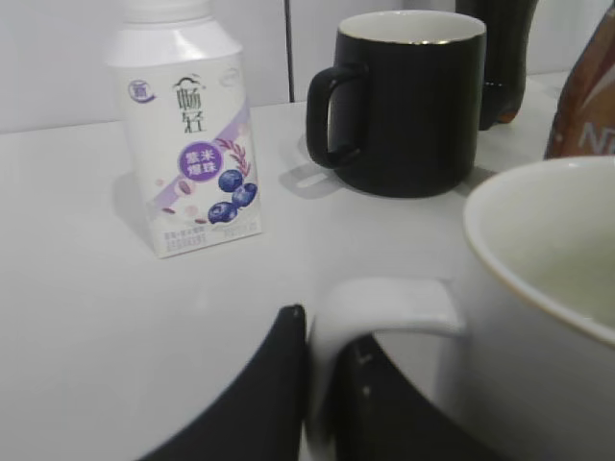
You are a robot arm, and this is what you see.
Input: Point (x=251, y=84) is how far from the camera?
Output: I'd say 0.395 metres.
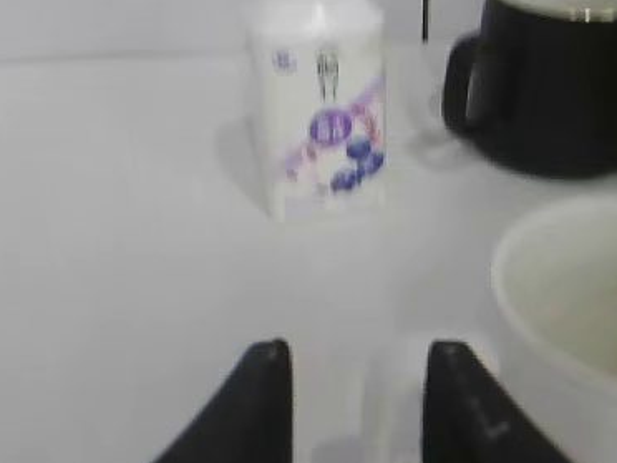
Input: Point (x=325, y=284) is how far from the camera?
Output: I'd say 0.333 metres.
